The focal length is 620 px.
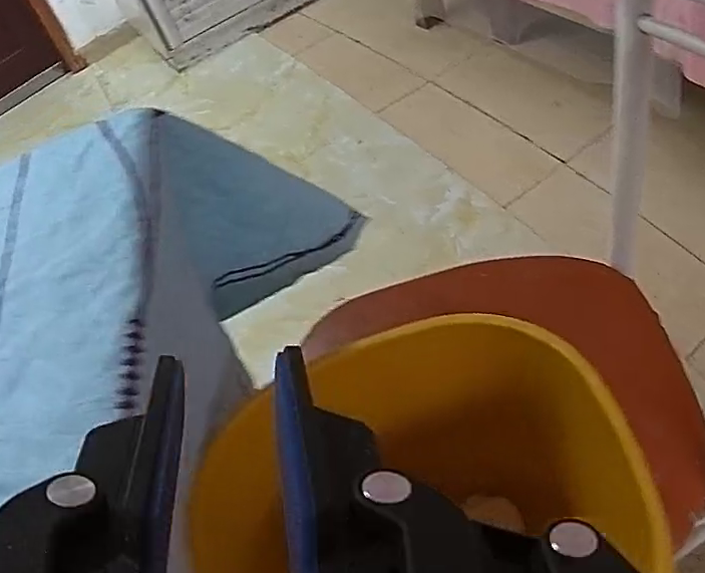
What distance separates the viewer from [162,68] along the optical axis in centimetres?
209.6

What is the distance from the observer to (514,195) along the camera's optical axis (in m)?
1.266

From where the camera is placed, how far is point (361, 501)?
8.2 centimetres

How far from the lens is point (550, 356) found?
29.9 cm

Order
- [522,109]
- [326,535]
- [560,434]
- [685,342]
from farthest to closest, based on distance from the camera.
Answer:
[522,109]
[685,342]
[560,434]
[326,535]

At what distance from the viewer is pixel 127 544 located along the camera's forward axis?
0.234 ft

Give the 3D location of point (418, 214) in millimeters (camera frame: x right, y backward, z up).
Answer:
(143, -1307, 151)

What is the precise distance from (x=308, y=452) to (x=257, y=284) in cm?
38.4

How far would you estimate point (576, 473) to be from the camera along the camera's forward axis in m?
0.325

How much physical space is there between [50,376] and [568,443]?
266 mm

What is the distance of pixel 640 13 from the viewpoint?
1.321 ft

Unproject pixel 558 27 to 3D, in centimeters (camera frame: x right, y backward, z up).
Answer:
(59.1, -151.8, 67.7)

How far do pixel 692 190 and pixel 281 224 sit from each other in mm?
1021

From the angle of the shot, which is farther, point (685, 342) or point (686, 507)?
point (685, 342)

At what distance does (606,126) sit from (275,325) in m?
0.870

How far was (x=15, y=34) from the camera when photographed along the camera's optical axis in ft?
7.052

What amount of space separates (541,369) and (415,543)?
254 millimetres

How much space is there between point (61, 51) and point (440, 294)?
2319 mm

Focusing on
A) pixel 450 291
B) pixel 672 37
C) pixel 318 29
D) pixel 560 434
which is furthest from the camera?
pixel 318 29

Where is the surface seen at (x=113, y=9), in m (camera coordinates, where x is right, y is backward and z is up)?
(-0.994, -2.307, 1.190)

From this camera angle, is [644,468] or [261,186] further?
[261,186]

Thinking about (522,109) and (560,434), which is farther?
(522,109)

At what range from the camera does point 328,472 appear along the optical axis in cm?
9.1
